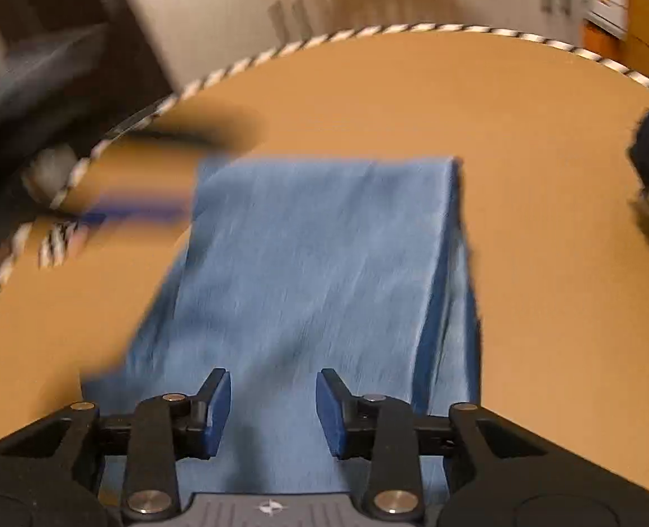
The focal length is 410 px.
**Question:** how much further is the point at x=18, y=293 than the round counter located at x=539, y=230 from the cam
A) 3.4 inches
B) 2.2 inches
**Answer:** B)

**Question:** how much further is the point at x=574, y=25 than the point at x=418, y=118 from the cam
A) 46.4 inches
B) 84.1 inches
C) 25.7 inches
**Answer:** C)

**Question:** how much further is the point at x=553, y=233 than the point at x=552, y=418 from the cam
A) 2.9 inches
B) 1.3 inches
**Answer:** A)

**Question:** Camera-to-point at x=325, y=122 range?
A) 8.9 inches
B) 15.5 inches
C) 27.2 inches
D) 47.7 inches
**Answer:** B)

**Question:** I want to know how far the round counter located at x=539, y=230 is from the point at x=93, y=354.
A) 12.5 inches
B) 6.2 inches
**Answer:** A)

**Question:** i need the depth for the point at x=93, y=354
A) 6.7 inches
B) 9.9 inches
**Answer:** B)

